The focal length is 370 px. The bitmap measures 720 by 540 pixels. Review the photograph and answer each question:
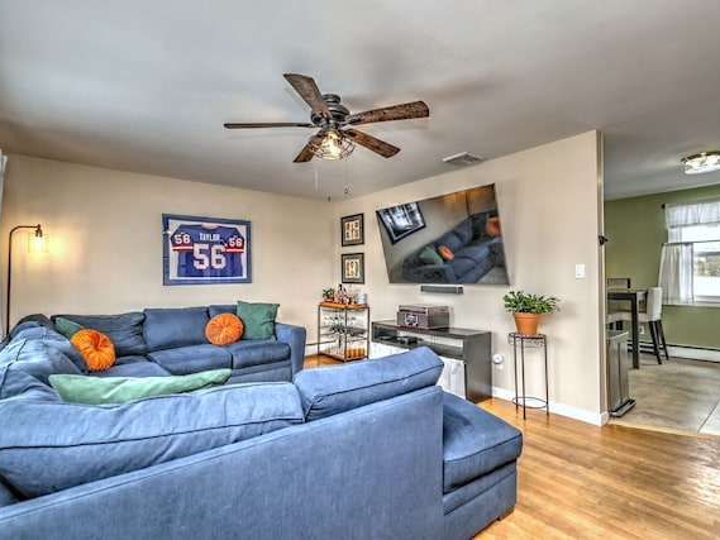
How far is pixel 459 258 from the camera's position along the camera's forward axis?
13.0ft

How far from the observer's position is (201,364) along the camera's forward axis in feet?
11.1

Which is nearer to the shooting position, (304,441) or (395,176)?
(304,441)

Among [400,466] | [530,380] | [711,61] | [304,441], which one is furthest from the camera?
[530,380]

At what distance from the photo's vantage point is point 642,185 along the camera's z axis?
4791 mm

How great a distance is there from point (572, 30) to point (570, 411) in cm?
281

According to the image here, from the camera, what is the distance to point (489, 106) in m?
2.54

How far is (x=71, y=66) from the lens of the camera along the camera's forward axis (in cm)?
212

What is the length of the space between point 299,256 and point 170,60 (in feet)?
11.6

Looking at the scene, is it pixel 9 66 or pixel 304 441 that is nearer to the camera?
pixel 304 441

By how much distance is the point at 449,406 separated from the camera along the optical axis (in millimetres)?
1952

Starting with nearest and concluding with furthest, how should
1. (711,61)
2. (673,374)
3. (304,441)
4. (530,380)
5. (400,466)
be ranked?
(304,441) < (400,466) < (711,61) < (530,380) < (673,374)

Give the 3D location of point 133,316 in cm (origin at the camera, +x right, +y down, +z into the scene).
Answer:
(-221, 46, 373)

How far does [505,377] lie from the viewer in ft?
11.8

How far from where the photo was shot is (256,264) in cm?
504

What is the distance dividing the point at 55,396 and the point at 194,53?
172 centimetres

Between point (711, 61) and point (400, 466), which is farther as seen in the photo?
point (711, 61)

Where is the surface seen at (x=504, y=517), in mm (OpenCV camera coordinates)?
(714, 1221, 1803)

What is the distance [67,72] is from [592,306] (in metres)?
3.93

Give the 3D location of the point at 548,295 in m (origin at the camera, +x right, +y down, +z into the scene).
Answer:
(1.71, 0.23, 3.29)

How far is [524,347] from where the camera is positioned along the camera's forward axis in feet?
11.4

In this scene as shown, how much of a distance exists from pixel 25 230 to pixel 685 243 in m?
7.82

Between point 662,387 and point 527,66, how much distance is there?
3.68 metres
